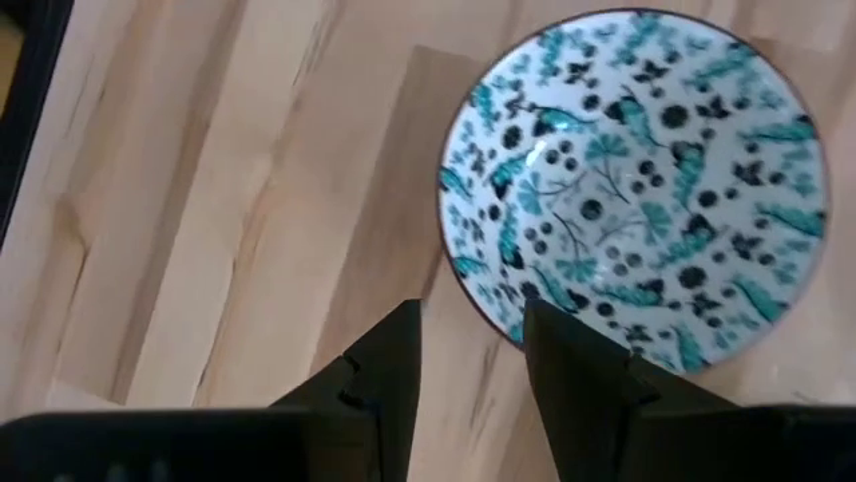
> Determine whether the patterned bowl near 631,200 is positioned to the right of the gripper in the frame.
yes
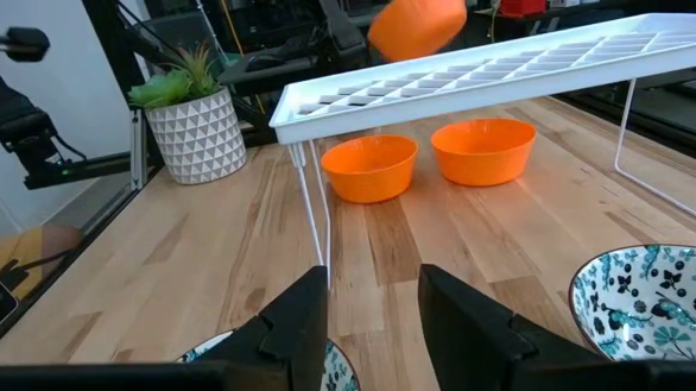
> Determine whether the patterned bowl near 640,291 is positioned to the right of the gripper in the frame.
yes
